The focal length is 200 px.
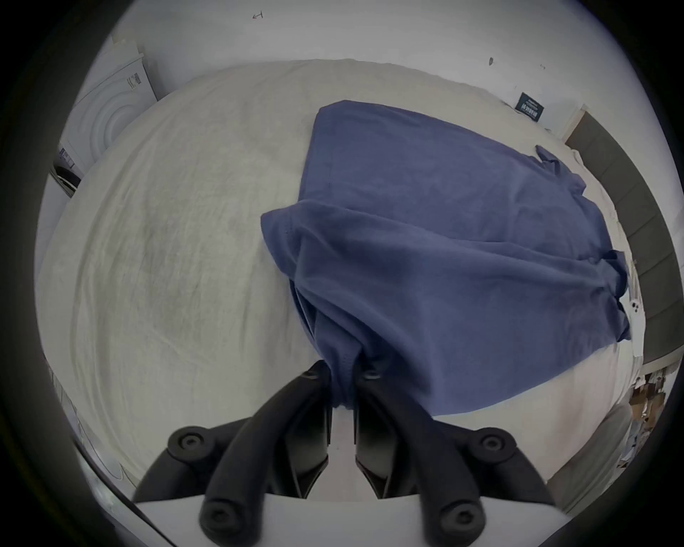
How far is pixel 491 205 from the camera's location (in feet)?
0.54

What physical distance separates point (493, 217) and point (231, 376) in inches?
10.22

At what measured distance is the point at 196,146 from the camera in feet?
0.62

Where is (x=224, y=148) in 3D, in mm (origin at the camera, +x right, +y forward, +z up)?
(-141, 183, 149)

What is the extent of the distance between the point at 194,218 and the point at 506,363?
0.983 ft

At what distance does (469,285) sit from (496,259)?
0.04 metres

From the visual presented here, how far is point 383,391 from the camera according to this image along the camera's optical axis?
0.238ft

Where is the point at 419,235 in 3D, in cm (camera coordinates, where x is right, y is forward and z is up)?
(5.4, 13.3, 2.7)

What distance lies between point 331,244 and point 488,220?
6.14 inches

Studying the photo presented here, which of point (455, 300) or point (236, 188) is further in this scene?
point (236, 188)

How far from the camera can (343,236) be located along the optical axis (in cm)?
12.2

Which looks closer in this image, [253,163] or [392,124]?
[253,163]

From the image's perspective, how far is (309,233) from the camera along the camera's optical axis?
115 mm

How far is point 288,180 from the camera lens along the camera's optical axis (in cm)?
16.4

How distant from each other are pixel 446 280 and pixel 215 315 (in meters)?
0.17

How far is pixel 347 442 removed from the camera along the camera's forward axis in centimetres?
9.7

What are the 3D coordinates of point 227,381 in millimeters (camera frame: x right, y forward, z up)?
(-74, 105, -69)

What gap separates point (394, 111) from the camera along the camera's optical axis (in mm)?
200

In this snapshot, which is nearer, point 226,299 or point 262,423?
point 262,423

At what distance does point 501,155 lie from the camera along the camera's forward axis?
20.4 centimetres

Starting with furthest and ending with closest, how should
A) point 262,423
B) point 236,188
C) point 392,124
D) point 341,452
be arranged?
point 392,124 → point 236,188 → point 341,452 → point 262,423

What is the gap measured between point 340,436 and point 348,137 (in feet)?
0.85

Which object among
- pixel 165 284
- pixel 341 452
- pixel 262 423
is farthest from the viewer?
pixel 165 284
